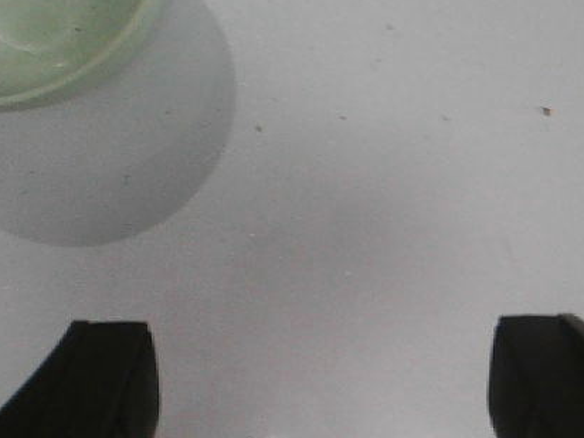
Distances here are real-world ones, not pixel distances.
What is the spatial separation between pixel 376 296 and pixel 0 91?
0.608ft

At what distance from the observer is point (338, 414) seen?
285 millimetres

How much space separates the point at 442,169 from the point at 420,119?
2.4 centimetres

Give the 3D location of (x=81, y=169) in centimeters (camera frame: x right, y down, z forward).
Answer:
(-9.0, -2.1, 30.2)

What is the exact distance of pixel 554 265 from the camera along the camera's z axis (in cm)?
29.0

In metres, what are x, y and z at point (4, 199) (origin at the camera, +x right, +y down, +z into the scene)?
(-0.122, -0.009, 0.301)

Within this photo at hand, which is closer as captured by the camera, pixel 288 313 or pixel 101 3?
pixel 288 313

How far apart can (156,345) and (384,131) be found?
0.431ft

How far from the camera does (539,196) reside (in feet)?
0.964

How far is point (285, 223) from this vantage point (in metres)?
0.296

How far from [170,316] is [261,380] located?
0.149ft

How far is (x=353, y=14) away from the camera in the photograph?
0.308 meters

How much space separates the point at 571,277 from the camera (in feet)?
0.948

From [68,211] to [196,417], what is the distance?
10.1 cm

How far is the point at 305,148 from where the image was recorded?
300 mm

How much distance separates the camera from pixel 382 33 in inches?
12.06

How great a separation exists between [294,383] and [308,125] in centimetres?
10.8

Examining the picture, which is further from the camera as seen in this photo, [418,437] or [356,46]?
[356,46]

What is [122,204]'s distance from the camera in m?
0.299

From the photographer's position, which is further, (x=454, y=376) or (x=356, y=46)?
(x=356, y=46)

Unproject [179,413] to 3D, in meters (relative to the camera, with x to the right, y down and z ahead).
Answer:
(-0.045, 0.078, 0.287)
